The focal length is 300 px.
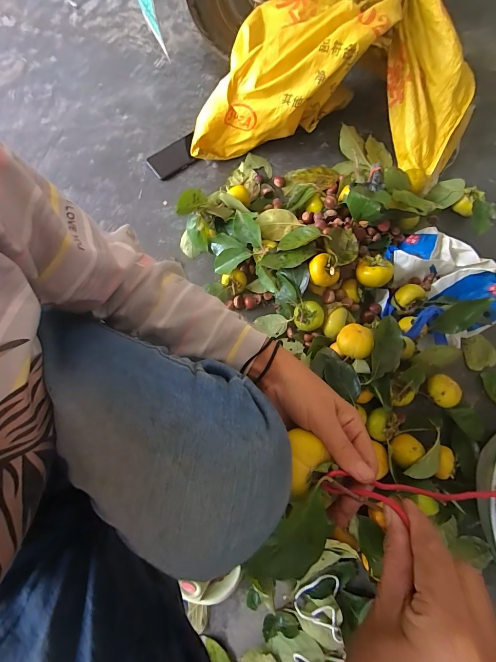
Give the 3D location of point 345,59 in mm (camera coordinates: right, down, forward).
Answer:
(196, -544, 595)

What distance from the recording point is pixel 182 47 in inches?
36.56

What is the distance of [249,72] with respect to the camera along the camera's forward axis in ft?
1.994

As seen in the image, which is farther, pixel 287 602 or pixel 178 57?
pixel 178 57

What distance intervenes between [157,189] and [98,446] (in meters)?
0.768

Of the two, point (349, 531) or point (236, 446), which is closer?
point (236, 446)

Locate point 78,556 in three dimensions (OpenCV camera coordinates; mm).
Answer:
(-164, 217, 285)

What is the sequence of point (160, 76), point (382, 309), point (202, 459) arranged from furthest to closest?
point (160, 76) > point (382, 309) > point (202, 459)

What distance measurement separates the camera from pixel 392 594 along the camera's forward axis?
0.175 m

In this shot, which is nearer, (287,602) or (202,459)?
(202,459)

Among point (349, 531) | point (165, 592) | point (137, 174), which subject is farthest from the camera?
point (137, 174)

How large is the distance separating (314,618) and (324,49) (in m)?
1.076

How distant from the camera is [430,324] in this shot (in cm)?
62.2

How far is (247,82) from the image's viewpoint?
617mm

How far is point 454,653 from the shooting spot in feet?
0.440

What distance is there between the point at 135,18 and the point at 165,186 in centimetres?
64.1

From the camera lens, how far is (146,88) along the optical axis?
2.869 ft

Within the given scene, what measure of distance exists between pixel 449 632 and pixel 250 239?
61.7 centimetres

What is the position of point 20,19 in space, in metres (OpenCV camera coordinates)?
(-0.732, -1.002, 0.955)

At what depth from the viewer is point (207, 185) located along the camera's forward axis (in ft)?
2.631

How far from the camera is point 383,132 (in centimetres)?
91.7

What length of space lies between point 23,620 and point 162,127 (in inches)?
39.90

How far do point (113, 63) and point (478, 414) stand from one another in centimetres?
137.8
